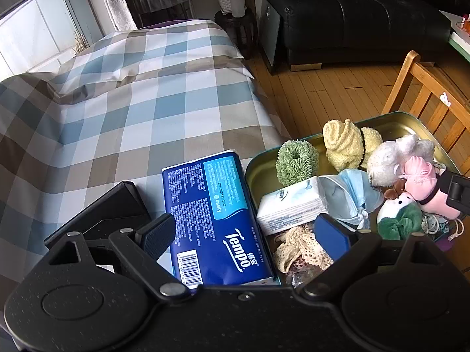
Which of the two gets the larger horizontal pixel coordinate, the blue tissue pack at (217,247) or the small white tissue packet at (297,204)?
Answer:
the small white tissue packet
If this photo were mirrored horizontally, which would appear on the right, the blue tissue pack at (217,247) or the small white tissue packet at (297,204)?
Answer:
the blue tissue pack
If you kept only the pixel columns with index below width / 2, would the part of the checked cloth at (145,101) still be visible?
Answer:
yes
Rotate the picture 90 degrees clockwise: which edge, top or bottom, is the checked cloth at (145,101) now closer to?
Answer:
top
